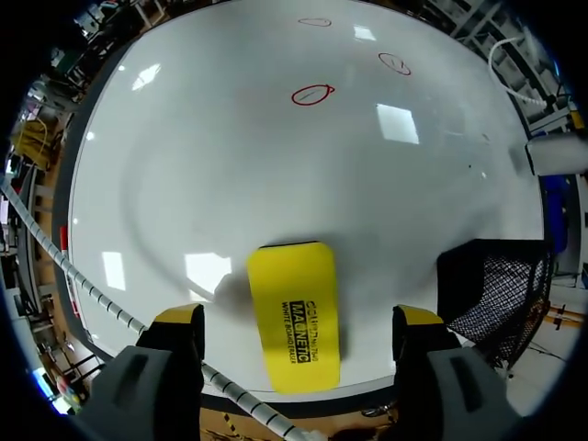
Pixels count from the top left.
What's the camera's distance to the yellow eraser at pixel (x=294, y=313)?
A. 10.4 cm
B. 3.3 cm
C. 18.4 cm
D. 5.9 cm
A

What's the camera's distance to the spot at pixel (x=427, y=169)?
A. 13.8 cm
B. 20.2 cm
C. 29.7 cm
A

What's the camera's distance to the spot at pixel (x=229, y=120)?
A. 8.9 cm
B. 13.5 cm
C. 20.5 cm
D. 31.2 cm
B

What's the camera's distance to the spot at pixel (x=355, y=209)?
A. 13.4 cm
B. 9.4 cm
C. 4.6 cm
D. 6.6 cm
A

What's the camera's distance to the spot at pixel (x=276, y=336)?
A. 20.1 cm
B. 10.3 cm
B

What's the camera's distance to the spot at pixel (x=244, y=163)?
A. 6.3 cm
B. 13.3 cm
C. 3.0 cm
B

